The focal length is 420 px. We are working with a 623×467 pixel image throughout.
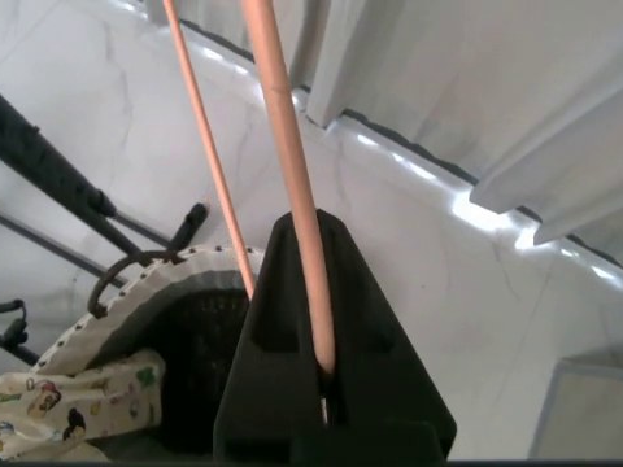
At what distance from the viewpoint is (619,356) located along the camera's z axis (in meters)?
1.152

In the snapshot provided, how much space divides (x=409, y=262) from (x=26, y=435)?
35.64 inches

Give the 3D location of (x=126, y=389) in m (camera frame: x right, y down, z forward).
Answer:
(-0.321, 0.272, 0.697)

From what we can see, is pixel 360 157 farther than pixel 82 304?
Yes

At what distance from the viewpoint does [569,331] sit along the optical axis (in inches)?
45.26

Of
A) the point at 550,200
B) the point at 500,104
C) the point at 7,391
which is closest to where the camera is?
the point at 7,391

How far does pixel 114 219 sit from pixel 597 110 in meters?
1.057

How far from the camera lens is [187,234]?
3.418ft

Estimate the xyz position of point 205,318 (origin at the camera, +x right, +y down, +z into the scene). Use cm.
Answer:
(-25.4, 20.3, 98.5)

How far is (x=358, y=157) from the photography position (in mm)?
1185

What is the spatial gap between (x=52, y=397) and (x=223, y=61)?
38.78 inches

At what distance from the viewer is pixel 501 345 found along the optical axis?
1117mm

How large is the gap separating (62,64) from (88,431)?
3.354 ft

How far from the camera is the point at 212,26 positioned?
1165 mm

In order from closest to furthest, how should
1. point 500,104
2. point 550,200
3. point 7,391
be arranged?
point 7,391, point 500,104, point 550,200

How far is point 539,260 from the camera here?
3.880ft

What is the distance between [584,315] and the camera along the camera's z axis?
116.4 centimetres

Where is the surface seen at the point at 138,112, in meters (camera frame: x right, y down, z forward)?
(-0.485, -0.340, 1.129)

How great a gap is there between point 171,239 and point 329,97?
20.87 inches

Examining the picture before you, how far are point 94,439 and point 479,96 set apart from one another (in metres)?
0.991

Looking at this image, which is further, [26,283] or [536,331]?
[536,331]

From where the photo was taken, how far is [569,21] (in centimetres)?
71.0

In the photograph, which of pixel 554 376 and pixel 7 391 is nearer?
pixel 7 391
